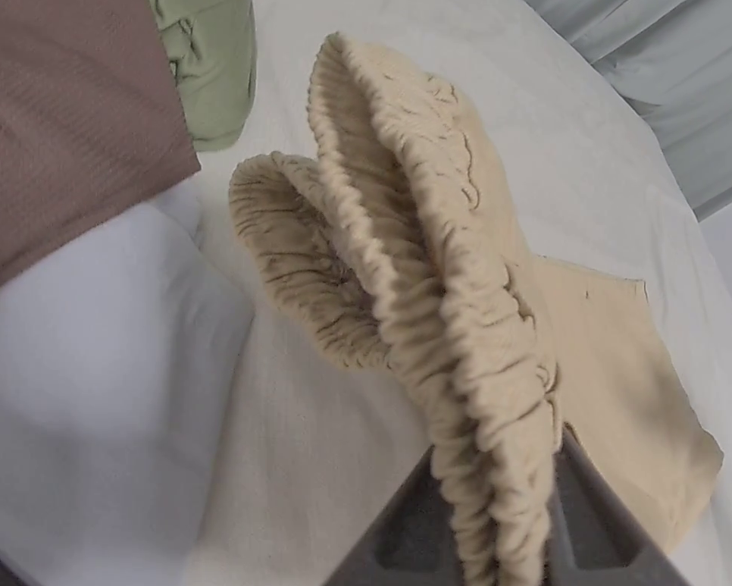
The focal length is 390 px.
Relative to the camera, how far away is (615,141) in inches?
28.36

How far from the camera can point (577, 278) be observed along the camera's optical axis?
33.5 cm

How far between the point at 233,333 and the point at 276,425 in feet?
0.144

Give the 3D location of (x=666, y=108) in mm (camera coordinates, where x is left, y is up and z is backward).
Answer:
(-1139, 705, -1111)

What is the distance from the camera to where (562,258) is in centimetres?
34.8

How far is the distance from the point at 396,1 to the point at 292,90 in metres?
0.247

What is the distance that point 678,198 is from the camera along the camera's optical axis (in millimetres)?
947

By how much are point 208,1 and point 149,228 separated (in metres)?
0.139

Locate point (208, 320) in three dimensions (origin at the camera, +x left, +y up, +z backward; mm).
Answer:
(64, -12, -164)

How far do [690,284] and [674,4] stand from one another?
3.112 ft

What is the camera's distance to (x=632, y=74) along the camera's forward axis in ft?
3.342

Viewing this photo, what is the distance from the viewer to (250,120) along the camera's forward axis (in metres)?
0.231

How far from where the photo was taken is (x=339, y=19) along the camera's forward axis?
31.0 centimetres

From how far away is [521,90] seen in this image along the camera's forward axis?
1.613 feet

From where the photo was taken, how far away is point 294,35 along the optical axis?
0.894ft

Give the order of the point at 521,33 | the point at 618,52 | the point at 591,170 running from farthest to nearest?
the point at 618,52
the point at 521,33
the point at 591,170

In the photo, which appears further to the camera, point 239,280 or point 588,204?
point 588,204

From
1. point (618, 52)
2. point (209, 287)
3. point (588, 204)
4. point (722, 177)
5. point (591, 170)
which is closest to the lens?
point (209, 287)

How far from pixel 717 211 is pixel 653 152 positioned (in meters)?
1.138

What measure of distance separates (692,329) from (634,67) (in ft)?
3.513

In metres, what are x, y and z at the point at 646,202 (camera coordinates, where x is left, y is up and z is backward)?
(-0.559, 0.172, -0.643)

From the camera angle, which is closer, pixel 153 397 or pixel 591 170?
pixel 153 397

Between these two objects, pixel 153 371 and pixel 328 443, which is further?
pixel 328 443
